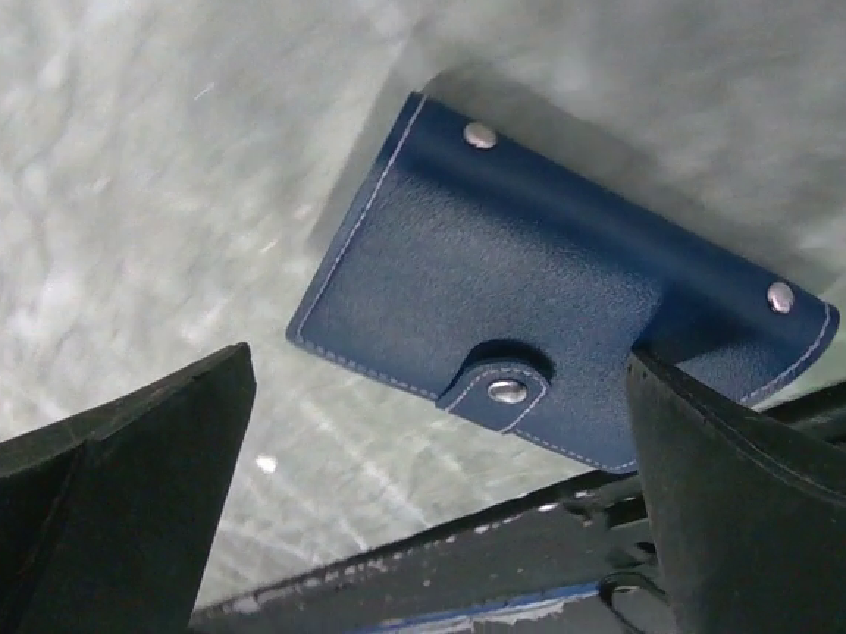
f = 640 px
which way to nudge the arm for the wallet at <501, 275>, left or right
Right
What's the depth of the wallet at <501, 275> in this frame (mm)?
138 millimeters
